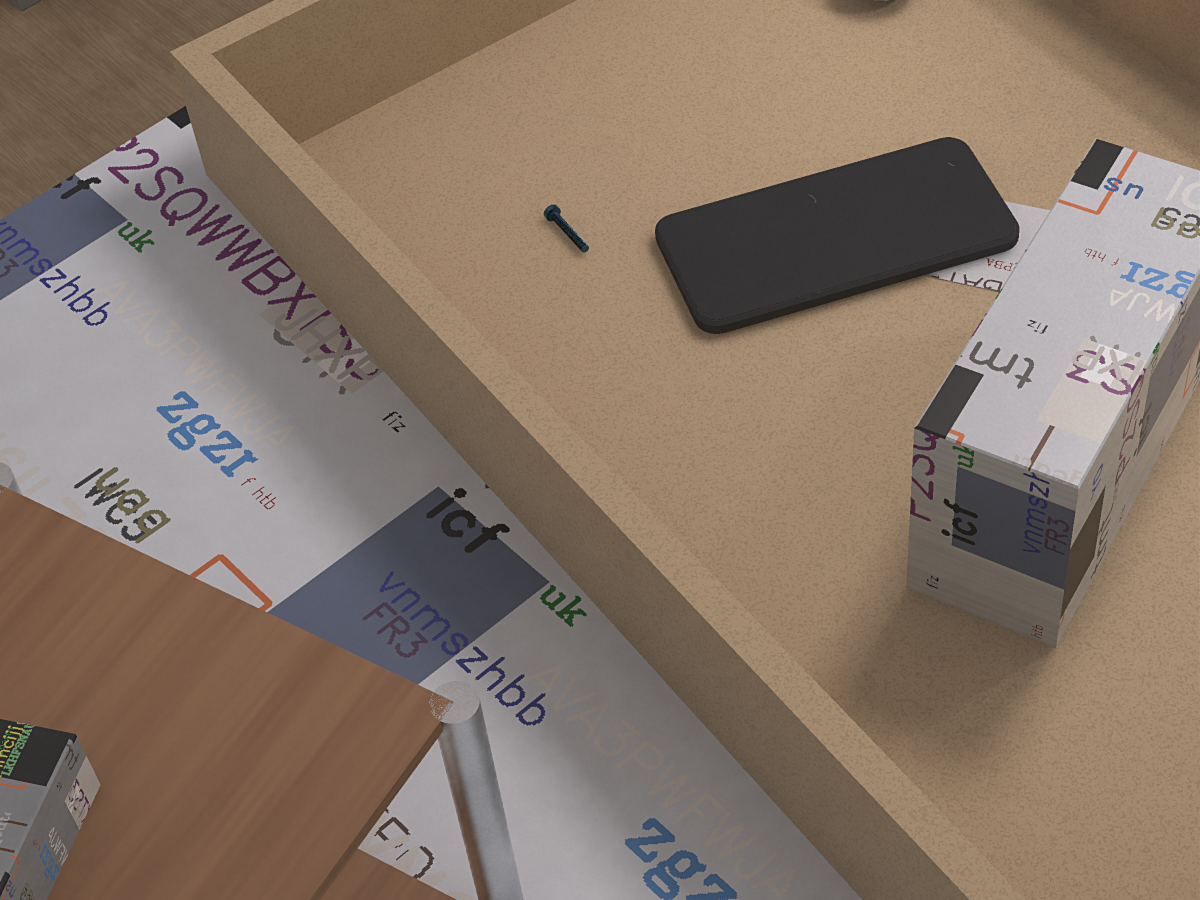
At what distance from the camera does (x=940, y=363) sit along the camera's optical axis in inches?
36.30

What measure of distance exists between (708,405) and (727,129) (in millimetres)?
169

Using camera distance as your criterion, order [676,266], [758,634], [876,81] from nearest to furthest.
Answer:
[758,634] → [676,266] → [876,81]

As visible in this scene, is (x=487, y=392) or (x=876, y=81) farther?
(x=876, y=81)

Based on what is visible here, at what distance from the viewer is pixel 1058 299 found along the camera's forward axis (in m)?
0.808

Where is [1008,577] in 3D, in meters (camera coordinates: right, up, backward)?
(0.150, -0.047, -0.810)

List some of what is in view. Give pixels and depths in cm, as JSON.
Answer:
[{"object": "phone", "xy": [834, 234], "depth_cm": 96.2}, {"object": "bolt", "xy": [556, 217], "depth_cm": 98.8}]

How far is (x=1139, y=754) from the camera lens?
79.6cm

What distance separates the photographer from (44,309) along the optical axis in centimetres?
98.8

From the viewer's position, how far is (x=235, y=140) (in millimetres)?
961

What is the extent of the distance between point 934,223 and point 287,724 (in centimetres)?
42.7

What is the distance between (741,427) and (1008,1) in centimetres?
29.6

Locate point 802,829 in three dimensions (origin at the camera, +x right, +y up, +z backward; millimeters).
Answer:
(72, -136, -787)

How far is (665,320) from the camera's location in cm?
95.0

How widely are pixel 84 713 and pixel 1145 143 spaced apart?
0.564 m

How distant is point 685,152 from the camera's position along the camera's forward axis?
3.333 feet

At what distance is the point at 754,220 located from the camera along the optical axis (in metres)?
0.971

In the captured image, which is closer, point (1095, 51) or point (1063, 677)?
point (1063, 677)
